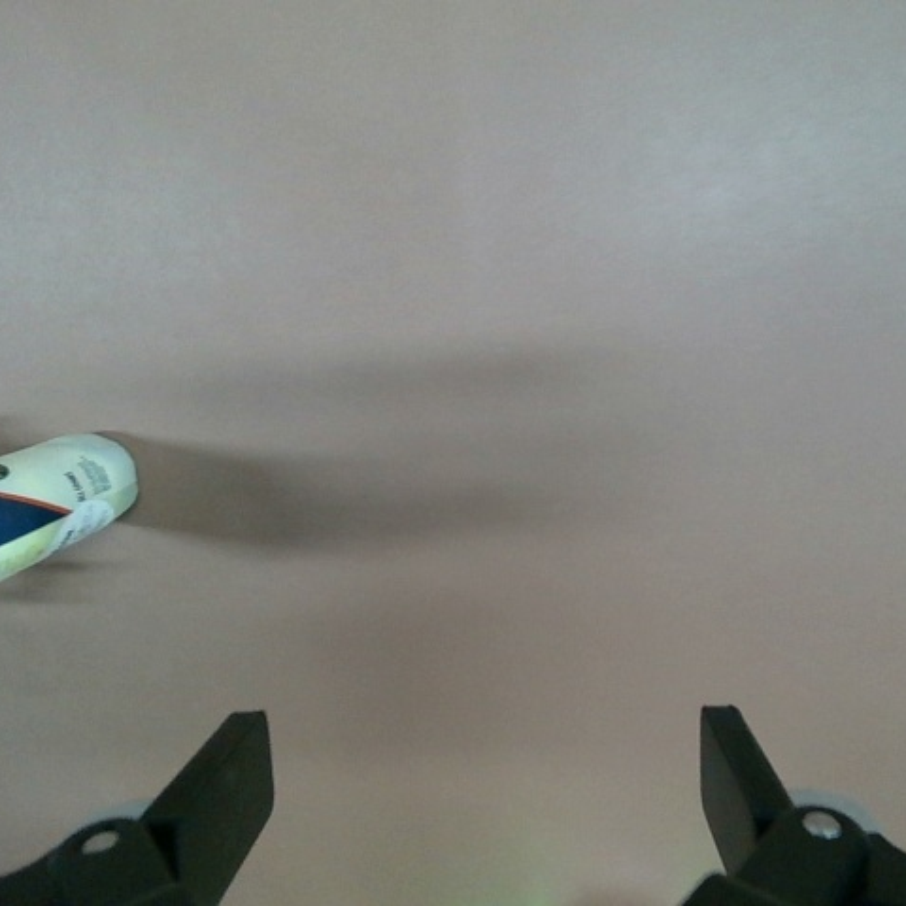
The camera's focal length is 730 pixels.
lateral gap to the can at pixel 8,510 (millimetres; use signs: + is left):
+308
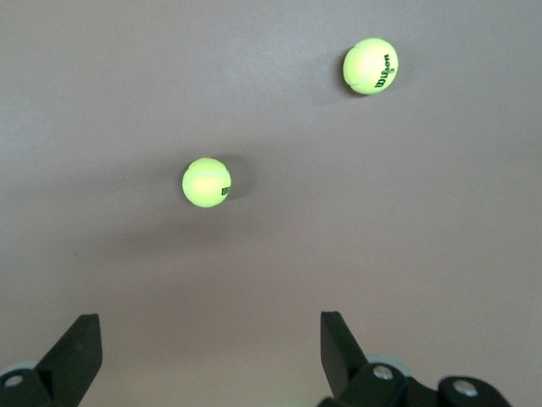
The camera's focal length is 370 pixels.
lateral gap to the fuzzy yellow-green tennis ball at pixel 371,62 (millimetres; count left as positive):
-184
